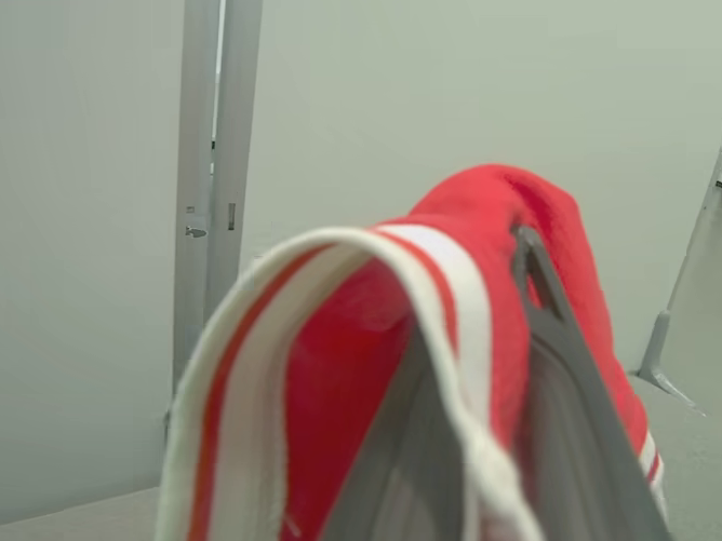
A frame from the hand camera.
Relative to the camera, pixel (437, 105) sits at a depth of 0.72 m.
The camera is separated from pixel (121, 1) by 0.53 m.
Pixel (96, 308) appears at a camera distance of 0.66 m.
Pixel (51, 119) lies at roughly 0.56 m from the camera.
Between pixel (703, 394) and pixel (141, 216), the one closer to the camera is pixel (141, 216).
